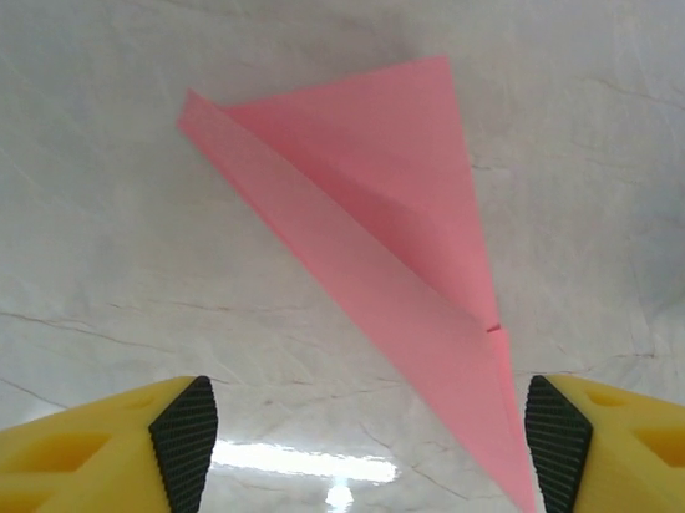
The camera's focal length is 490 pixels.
[request] By how much, and which way, is the plane located at [373, 202] off to the side of the gripper? (in meters)
[reply] 0.002 m right
[request] How far must I push the gripper forward so the fingertips line up with the plane located at [373, 202]? (in meters)
[reply] About 0.084 m
